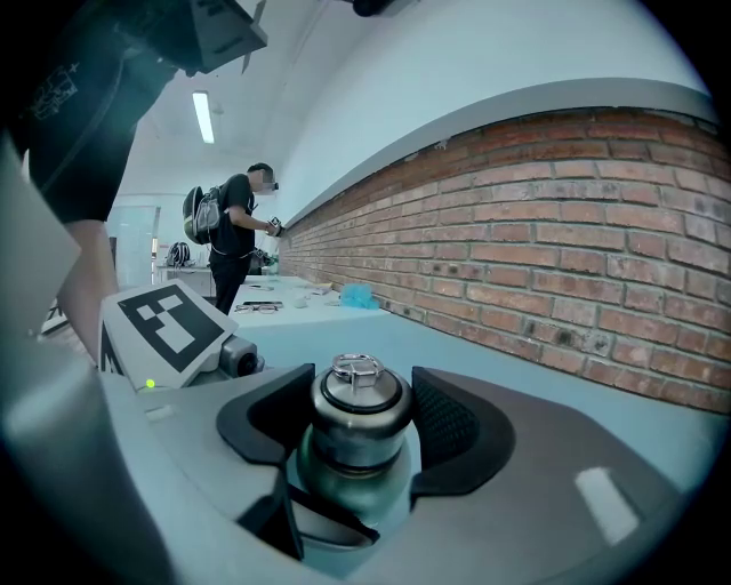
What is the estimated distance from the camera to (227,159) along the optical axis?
2.53m

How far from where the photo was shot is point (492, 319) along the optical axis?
0.39 m

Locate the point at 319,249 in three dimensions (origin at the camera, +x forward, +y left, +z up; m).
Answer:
(1.402, 0.366, 0.322)

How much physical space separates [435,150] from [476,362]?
27.40 inches

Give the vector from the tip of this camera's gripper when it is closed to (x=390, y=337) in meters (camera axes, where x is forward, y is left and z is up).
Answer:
(0.360, -0.082, -0.084)

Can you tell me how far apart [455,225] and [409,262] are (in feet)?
0.69

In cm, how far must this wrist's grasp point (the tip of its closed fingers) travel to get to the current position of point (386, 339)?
36.2

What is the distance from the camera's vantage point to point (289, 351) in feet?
1.14

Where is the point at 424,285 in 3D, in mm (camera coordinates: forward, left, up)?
(581, -212, 11)

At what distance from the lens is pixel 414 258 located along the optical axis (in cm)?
61.6

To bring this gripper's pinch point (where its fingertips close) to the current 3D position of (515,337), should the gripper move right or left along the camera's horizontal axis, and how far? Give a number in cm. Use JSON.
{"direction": "right", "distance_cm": 38.9}

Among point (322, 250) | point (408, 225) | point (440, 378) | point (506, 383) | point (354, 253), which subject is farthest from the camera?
point (322, 250)

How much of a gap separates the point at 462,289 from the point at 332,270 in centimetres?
87.2

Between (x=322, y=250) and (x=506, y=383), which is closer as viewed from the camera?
(x=506, y=383)

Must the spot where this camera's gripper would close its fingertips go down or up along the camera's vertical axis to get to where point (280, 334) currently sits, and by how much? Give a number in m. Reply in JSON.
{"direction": "down", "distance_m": 0.066}

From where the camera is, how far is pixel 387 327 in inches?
21.33

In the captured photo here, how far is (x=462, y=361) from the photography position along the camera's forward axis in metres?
0.35

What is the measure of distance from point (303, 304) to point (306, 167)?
1456 mm

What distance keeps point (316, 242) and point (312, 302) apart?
0.84 m

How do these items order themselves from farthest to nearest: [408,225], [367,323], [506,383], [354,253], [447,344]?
[354,253], [408,225], [367,323], [447,344], [506,383]

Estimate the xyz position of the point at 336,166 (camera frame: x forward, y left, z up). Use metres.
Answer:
(0.871, 0.154, 0.703)

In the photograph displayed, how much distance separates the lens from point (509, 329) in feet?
1.16

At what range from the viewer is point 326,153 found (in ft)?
3.34

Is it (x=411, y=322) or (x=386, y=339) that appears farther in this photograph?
(x=411, y=322)

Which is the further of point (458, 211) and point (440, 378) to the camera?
point (458, 211)

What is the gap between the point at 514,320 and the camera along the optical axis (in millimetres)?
347

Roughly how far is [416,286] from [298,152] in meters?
2.41
